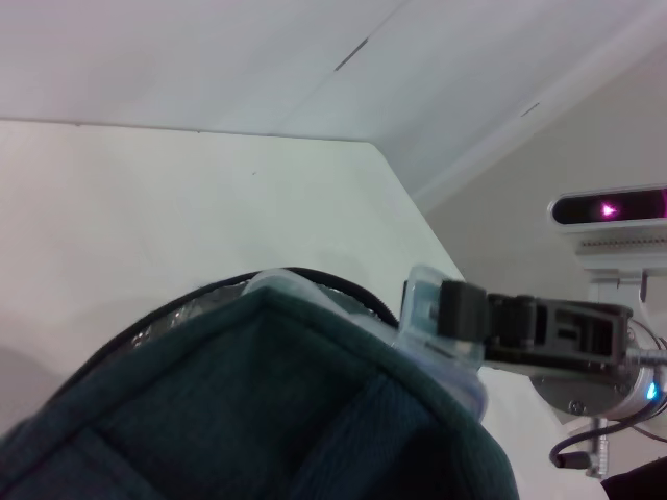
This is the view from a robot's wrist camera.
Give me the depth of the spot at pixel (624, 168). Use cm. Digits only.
136.1
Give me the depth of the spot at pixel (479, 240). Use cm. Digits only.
152.8
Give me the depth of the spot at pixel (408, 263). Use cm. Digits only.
75.2
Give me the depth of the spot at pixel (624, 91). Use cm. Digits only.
133.6
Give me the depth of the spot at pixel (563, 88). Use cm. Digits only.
116.2
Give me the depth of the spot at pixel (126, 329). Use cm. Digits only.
38.3
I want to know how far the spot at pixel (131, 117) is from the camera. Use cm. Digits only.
49.4
